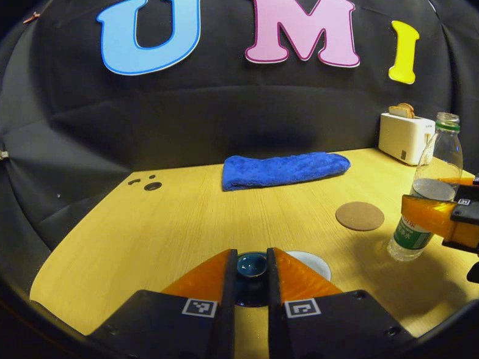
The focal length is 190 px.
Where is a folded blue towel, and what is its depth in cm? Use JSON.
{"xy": [285, 169], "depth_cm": 53.4}
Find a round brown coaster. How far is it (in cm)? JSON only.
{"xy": [358, 216], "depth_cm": 31.2}
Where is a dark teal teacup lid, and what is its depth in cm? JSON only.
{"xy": [250, 264], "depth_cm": 11.6}
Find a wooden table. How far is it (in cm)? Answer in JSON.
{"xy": [173, 224], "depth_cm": 33.6}
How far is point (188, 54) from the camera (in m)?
0.420
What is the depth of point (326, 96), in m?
0.538
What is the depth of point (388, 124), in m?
0.557
